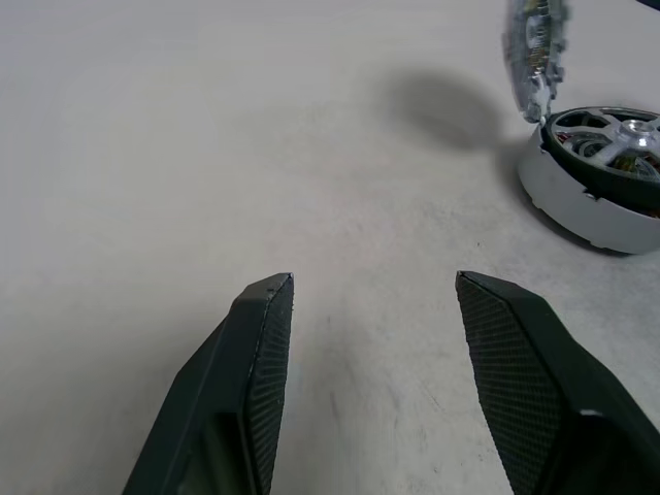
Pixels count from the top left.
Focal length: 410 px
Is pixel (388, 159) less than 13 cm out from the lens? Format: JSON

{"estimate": false}

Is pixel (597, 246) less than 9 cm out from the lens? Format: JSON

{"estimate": false}

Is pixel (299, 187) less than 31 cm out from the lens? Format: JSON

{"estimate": true}

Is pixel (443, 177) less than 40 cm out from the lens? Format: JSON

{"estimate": true}

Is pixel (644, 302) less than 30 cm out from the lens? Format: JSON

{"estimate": true}

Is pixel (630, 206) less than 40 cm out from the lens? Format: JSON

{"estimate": true}

